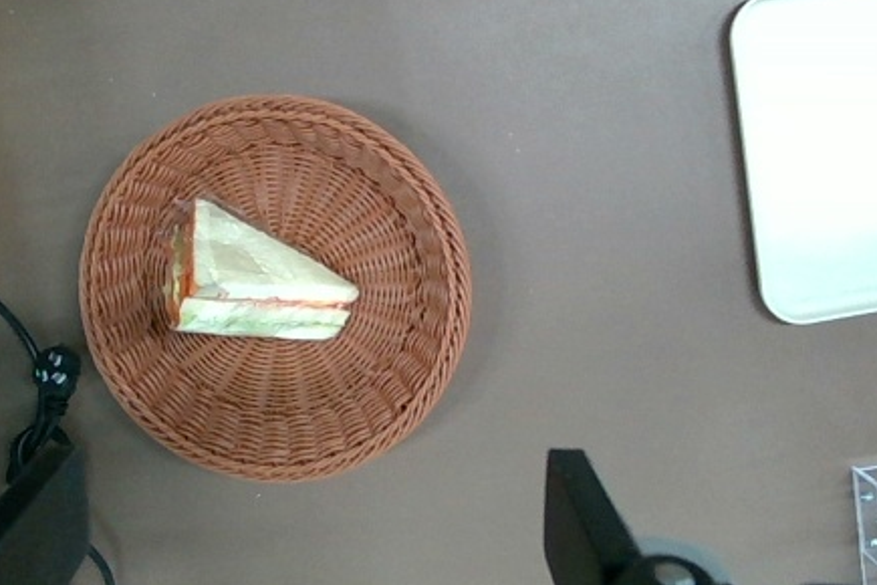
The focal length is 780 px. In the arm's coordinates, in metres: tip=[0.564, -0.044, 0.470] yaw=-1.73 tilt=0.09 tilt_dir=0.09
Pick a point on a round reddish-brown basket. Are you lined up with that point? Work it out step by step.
Round reddish-brown basket: pixel (396, 222)
Going straight down, the gripper lands at: (375, 232)
Gap right in the picture ≈ 0.016 m
Gap up in the picture ≈ 0.007 m
Picture right, in the arm's axes = (cos(yaw), sin(yaw)) = (cos(-1.73), sin(-1.73)) = (-0.159, -0.987)
Picture up, in the arm's axes = (-sin(yaw), cos(yaw)) = (0.987, -0.159)
Move = gap right · picture right + gap up · picture up = 0.016 · (-0.159, -0.987) + 0.007 · (0.987, -0.159) = (0.004, -0.017) m
Goal = tip + move = (0.564, -0.044) + (0.004, -0.017) = (0.568, -0.061) m
Length of the move = √(0.004² + (-0.017)²) = 0.017 m
Lined up (within 0.02 m)? 0.017 < 0.02, so yes
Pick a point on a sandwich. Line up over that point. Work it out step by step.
Sandwich: pixel (251, 279)
Going straight down, the gripper lands at: (375, 232)
Gap right in the picture ≈ -0.082 m
Gap up in the picture ≈ -0.023 m
Picture right, in the arm's axes = (cos(yaw), sin(yaw)) = (cos(-1.73), sin(-1.73)) = (-0.159, -0.987)
Picture up, in the arm's axes = (-sin(yaw), cos(yaw)) = (0.987, -0.159)
Move = gap right · picture right + gap up · picture up = -0.082 · (-0.159, -0.987) + (-0.023) · (0.987, -0.159) = (-0.010, 0.085) m
Goal = tip + move = (0.564, -0.044) + (-0.010, 0.085) = (0.554, 0.041) m
Length of the move = √((-0.010)² + 0.085²) = 0.086 m
Already lined up (within 0.02 m)? 0.086 ≥ 0.02, so no
